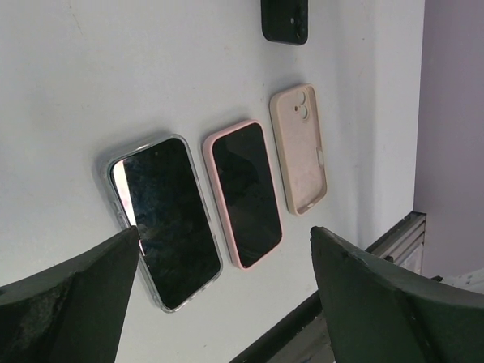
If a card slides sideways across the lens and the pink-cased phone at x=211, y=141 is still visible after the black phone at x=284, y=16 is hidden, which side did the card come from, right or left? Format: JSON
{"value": "right"}
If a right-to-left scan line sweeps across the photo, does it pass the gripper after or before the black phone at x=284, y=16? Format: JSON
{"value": "after"}
